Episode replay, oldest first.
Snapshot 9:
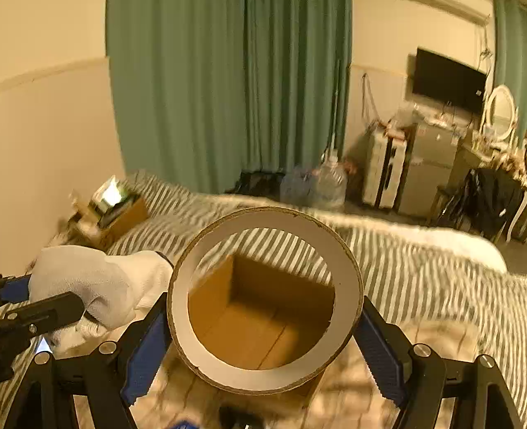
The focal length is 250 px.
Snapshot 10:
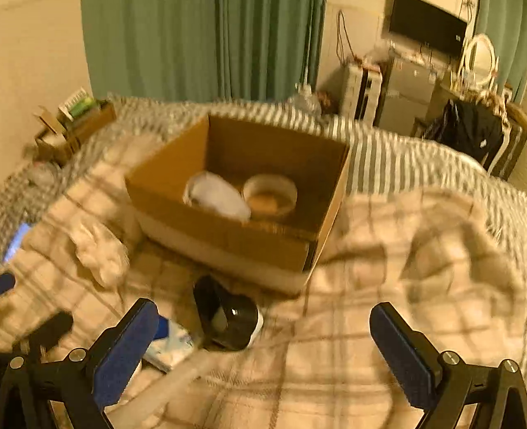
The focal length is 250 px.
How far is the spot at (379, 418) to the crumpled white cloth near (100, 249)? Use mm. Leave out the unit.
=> 327
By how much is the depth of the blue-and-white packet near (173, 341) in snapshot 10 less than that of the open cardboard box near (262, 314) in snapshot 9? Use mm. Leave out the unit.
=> 232
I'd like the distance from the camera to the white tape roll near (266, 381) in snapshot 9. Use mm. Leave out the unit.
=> 100
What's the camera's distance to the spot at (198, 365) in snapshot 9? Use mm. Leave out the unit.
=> 95
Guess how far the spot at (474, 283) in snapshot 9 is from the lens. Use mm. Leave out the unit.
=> 408
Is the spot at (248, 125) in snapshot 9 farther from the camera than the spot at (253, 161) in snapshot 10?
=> Yes.
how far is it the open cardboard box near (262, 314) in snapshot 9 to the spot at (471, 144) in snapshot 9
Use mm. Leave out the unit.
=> 2283
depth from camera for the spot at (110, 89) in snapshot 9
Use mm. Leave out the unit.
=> 735
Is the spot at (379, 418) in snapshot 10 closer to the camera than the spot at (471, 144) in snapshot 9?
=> Yes.
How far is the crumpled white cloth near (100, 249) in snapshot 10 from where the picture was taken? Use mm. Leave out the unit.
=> 256
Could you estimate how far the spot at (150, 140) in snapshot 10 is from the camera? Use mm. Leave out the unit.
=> 389
